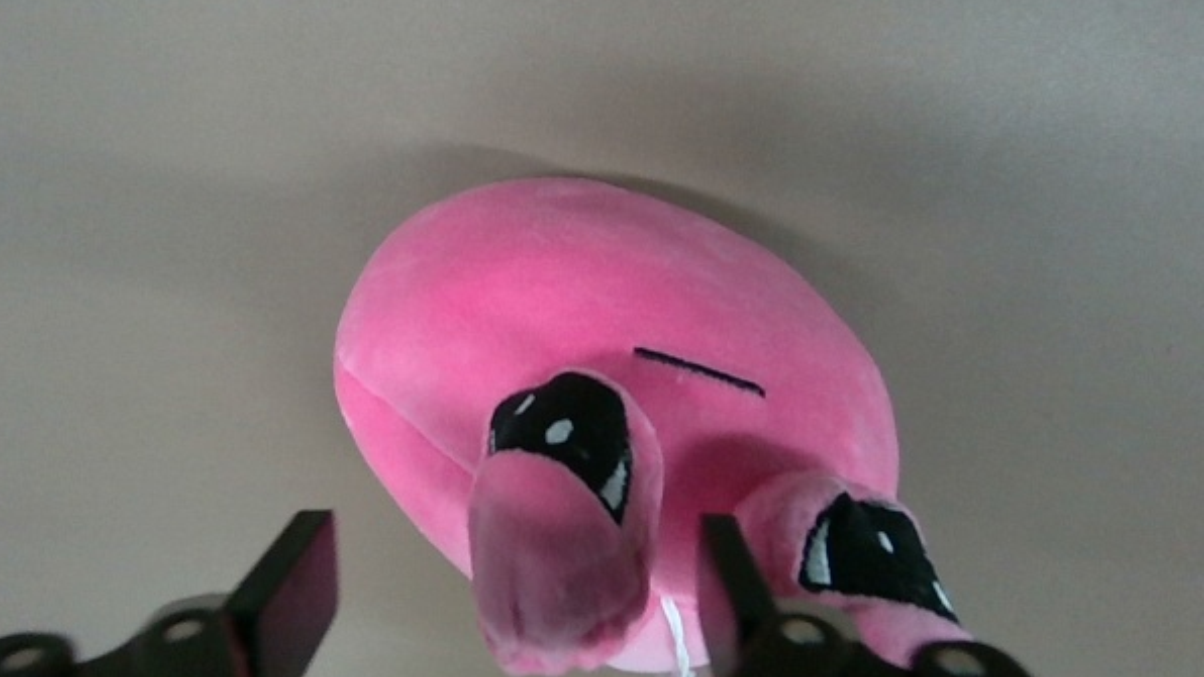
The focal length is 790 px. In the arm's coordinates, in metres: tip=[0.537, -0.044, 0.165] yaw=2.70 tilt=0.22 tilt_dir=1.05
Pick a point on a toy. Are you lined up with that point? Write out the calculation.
Toy: pixel (600, 330)
Where the gripper would land: (514, 571)
Offset right in the picture: about 0.020 m
Offset up in the picture: about 0.036 m
Picture right, in the arm's axes = (cos(yaw), sin(yaw)) = (cos(2.70), sin(2.70)) = (-0.904, 0.427)
Picture up, in the arm's axes = (-sin(yaw), cos(yaw)) = (-0.427, -0.904)
Move = offset right * picture right + offset up * picture up = 0.020 * (-0.904, 0.427) + 0.036 * (-0.427, -0.904) = (-0.033, -0.024) m
Goal = tip + move = (0.537, -0.044) + (-0.033, -0.024) = (0.504, -0.068) m
Distance to move = sqrt((-0.033)^2 + (-0.024)^2) = 0.041 m
Lined up (within 0.02 m)? 0.041 >= 0.02, so no
